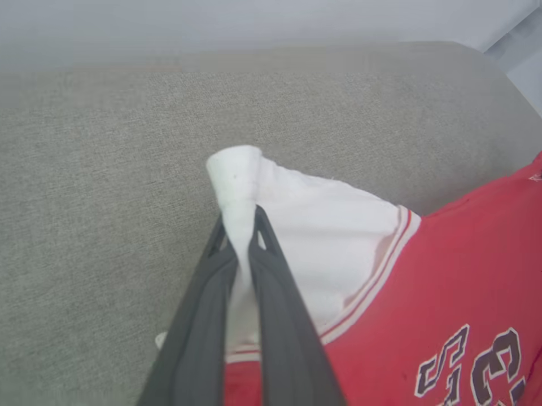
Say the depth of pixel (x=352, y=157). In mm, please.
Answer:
285 mm
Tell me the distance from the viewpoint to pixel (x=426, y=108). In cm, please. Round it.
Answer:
37 cm
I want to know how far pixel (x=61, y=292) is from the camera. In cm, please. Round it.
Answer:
16 cm
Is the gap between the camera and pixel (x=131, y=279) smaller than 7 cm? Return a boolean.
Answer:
false
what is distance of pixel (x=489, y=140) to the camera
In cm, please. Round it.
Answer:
39 cm
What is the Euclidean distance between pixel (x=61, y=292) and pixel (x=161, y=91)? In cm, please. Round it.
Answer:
19 cm
